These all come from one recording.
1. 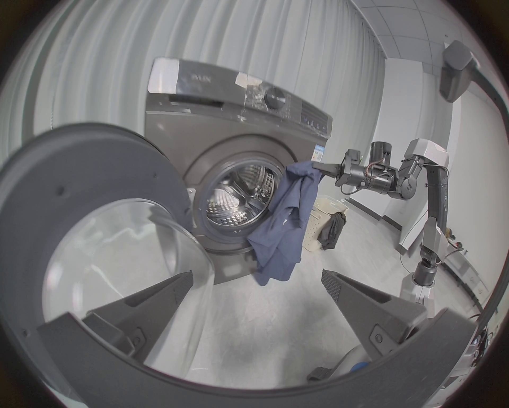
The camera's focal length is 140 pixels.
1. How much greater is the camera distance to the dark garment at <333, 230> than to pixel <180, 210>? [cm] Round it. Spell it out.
fifty-four centimetres
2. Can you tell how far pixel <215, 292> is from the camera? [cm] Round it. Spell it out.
sixty centimetres
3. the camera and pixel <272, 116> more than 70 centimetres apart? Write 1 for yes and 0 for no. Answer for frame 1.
0
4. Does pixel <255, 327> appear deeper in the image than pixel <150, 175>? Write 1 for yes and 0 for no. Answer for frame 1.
1
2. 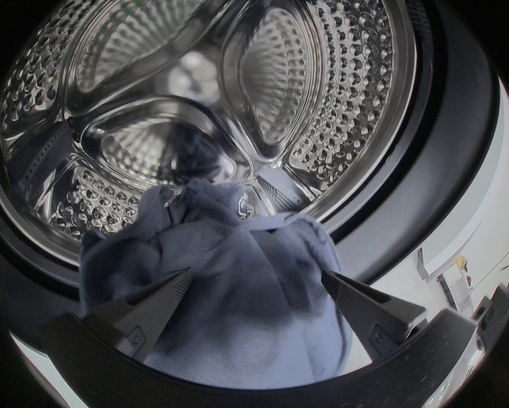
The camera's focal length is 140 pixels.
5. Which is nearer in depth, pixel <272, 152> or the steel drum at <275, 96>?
the steel drum at <275, 96>
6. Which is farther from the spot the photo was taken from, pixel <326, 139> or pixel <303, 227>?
pixel <326, 139>
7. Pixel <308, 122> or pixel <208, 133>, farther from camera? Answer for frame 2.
pixel <308, 122>
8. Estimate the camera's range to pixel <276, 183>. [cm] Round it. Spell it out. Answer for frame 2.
twenty-seven centimetres
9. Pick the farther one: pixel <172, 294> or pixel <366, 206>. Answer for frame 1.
pixel <366, 206>
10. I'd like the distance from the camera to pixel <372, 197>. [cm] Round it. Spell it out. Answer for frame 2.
ten centimetres
